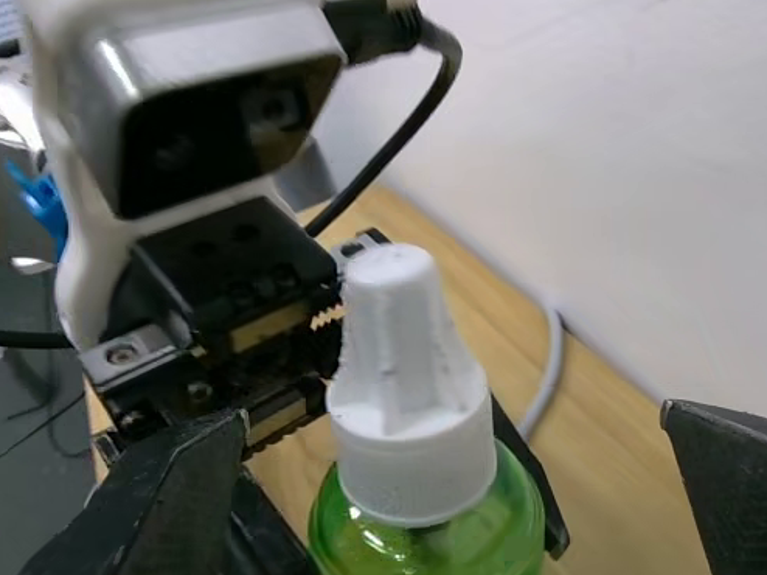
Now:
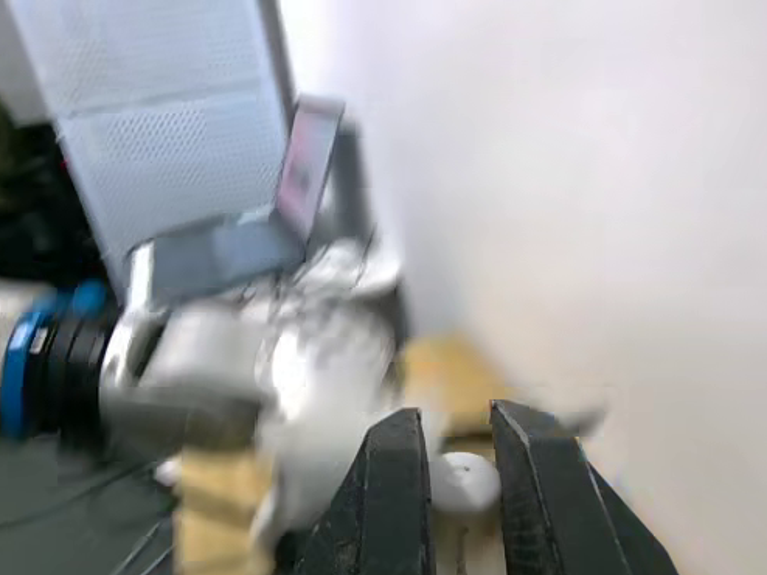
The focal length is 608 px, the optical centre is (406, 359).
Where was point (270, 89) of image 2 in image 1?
out of view
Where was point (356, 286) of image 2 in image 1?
hidden
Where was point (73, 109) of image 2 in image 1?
out of view
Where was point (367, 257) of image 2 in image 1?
hidden
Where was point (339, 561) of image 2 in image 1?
on the gripper
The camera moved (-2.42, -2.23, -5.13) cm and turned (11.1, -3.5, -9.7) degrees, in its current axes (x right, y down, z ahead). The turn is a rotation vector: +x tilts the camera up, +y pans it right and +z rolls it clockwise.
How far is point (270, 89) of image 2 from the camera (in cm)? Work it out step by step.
In image 1: out of view, so can't triangulate
Depth ≈ 113.3 cm
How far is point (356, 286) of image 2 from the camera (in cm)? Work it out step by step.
In image 1: hidden, so can't triangulate
Depth ≈ 90.3 cm
